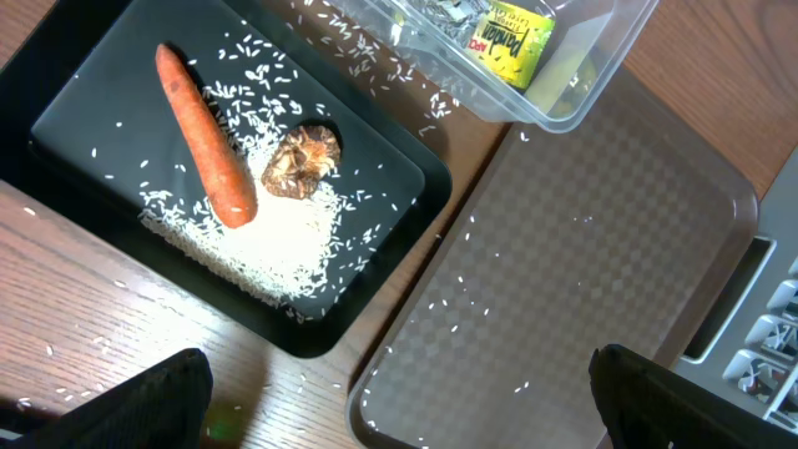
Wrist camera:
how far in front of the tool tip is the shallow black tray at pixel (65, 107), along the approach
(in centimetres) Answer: 21.5 cm
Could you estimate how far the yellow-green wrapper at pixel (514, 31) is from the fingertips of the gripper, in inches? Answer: 12.2 in
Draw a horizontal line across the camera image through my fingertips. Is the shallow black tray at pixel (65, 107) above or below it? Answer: above
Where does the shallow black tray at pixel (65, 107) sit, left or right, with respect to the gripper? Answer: left
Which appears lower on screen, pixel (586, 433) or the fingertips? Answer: pixel (586, 433)
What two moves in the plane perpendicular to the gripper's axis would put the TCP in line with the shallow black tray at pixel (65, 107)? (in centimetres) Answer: left 23.5 cm, then up 2.3 cm
